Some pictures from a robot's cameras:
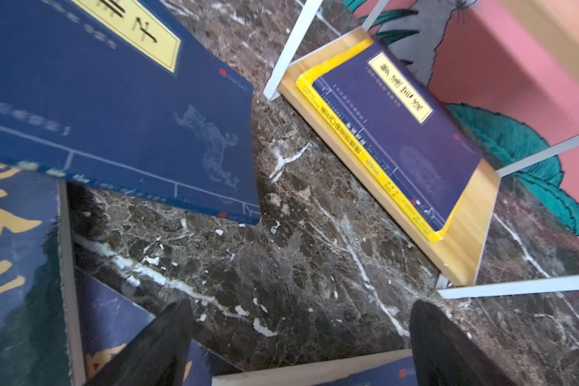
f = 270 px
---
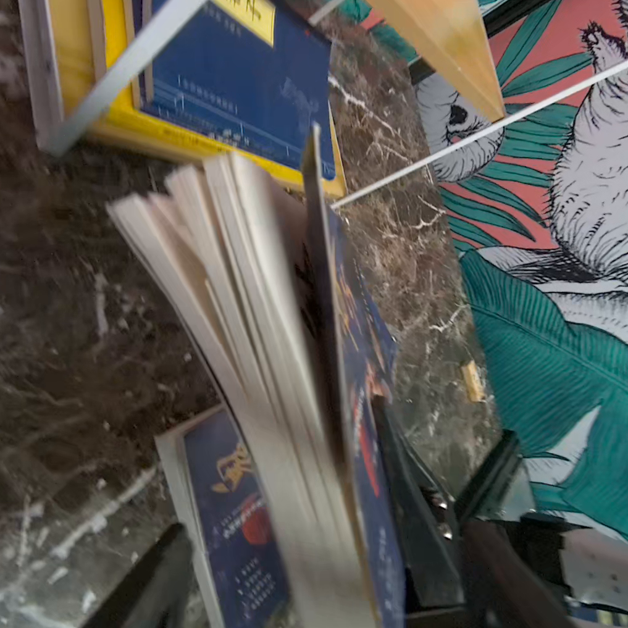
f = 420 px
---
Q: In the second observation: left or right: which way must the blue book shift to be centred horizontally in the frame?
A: right
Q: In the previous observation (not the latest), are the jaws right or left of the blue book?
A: right
